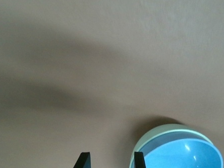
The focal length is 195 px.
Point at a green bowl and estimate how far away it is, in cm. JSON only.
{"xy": [146, 140], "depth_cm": 27.5}
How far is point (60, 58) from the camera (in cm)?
27.3
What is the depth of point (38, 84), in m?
0.282
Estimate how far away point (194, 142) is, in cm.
30.3
